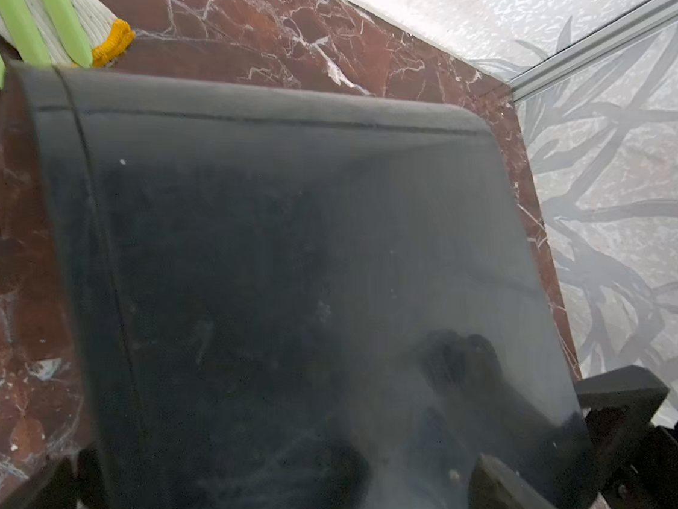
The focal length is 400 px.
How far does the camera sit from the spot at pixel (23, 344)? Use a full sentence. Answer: Seen from the camera, the spot at pixel (23, 344) lies at a depth of 197 mm.
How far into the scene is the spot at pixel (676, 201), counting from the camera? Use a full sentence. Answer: Relative to the camera, the spot at pixel (676, 201) sits at a depth of 679 mm.
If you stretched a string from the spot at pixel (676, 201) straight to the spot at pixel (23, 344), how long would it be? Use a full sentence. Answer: The distance from the spot at pixel (676, 201) to the spot at pixel (23, 344) is 819 mm.
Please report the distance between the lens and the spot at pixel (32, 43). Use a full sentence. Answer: From where the picture was taken, the spot at pixel (32, 43) is about 222 mm away.
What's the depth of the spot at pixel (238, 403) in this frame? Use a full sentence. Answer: The spot at pixel (238, 403) has a depth from the camera of 89 mm.
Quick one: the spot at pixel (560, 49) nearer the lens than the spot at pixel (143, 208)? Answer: no
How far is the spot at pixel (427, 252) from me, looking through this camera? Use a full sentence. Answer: Looking through the camera, the spot at pixel (427, 252) is about 155 mm away.
